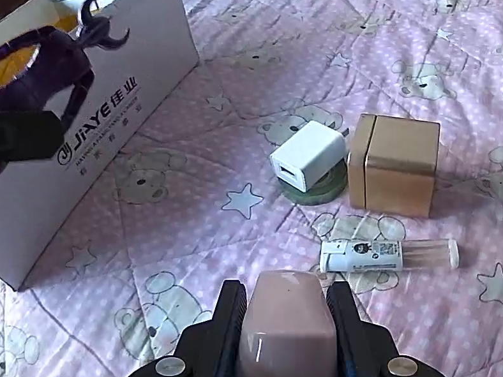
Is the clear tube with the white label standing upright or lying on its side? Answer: Lying on its side.
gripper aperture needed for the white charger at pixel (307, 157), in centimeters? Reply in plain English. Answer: Looks like 3.5 centimetres.
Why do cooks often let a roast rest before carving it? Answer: Resting lets the juices settle back into the meat, so less is lost when it is cut.
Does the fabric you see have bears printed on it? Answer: Yes, it does.
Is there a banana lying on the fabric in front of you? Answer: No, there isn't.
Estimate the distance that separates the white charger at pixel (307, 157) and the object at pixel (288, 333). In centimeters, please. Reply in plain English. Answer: Close to 17.0 centimetres.
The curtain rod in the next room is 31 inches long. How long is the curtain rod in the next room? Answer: The curtain rod is 31 inches long.
